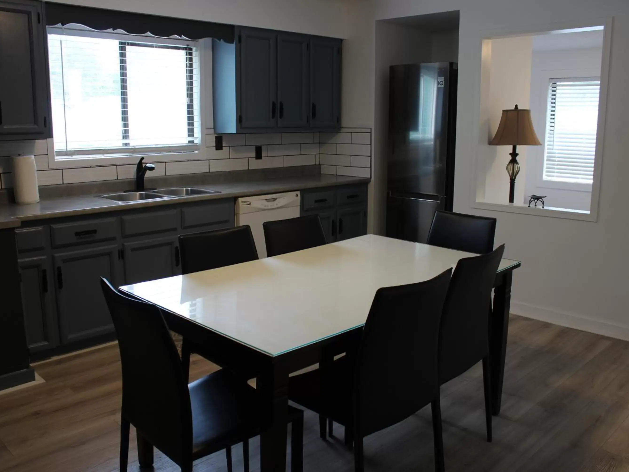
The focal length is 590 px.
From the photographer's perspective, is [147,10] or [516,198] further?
[516,198]

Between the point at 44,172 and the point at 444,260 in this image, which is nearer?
the point at 444,260

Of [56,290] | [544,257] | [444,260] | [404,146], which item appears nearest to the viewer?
[444,260]

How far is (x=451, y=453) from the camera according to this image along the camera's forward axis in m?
2.54

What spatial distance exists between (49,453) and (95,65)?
103 inches

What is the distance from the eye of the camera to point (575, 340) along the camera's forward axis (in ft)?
12.6

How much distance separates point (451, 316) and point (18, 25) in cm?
283

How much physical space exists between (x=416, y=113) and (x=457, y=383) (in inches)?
96.3

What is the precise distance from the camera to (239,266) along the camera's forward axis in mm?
2678

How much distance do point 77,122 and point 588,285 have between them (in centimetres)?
362

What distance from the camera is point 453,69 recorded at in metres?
4.63

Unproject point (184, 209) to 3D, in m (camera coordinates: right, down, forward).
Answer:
(-0.86, -0.18, 3.91)

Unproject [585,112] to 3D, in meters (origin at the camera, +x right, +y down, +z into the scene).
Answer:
(3.38, -1.54, 7.42)

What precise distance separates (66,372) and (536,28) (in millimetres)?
3714

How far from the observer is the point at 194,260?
106 inches

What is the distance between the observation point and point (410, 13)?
4793 mm

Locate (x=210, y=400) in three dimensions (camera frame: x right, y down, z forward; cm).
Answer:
(-36, 57, 205)

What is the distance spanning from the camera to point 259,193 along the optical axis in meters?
4.34

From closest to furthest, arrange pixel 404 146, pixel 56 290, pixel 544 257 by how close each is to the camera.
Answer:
pixel 56 290, pixel 544 257, pixel 404 146

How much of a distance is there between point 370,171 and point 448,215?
6.61ft

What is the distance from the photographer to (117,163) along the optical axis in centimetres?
419

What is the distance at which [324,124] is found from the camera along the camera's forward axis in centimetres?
518

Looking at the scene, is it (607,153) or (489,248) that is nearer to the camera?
(489,248)
